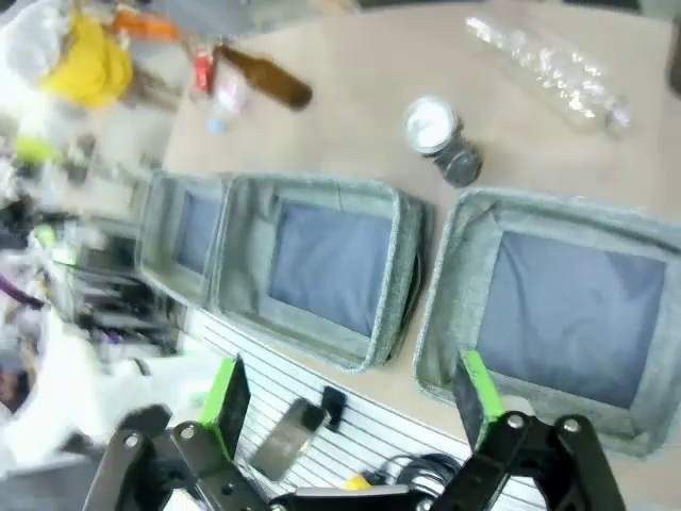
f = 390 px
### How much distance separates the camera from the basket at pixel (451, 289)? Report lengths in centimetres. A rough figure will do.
roughly 43 cm

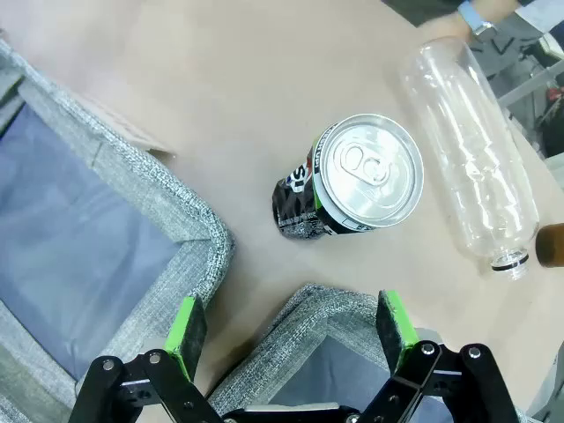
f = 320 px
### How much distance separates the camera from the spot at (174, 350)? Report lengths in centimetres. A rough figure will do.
roughly 10 cm

